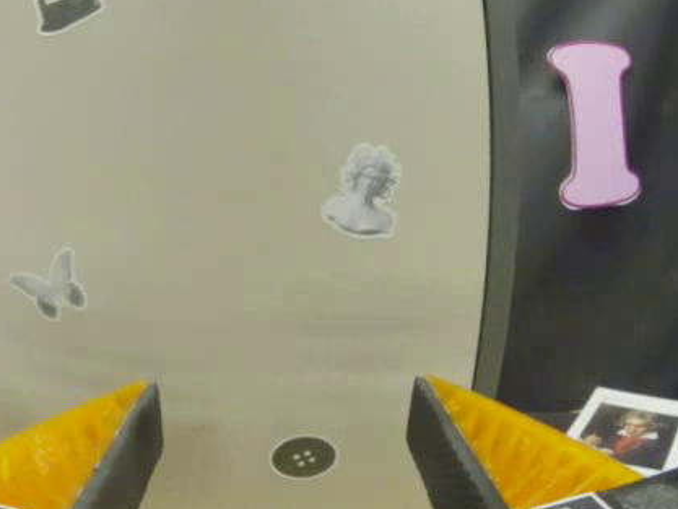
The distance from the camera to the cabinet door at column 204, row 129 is 242mm.
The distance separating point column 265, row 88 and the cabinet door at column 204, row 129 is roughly 38mm.
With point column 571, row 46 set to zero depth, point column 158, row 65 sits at -548mm.
